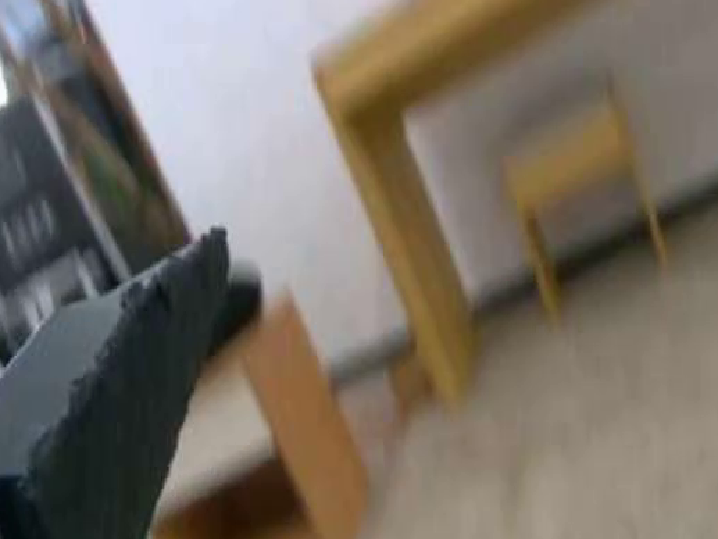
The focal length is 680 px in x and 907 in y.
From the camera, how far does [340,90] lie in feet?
5.361

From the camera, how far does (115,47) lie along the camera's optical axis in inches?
90.47

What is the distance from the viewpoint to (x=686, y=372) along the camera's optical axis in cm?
130.8

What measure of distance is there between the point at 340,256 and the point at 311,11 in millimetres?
577

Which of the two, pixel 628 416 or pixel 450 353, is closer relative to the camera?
pixel 628 416

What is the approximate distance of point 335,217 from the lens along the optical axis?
7.196ft

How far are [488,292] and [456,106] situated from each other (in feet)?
1.516

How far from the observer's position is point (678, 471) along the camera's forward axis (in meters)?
1.121

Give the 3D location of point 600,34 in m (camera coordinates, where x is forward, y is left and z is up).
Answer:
(1.815, -0.673, 0.493)

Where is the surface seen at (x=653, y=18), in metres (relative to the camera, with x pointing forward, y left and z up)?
(1.754, -0.801, 0.513)

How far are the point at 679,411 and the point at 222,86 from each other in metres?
1.548

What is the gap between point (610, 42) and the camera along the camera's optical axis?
1813 mm

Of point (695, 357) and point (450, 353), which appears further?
point (450, 353)

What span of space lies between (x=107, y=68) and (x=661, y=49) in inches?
68.59

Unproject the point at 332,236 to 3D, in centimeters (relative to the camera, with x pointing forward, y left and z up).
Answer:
(221.5, 7.6, 8.0)

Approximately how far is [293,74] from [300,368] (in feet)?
2.491

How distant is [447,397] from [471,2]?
782 millimetres

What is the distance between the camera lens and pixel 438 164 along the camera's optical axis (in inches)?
82.55

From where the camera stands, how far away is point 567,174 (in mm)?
1724

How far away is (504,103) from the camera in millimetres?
1970
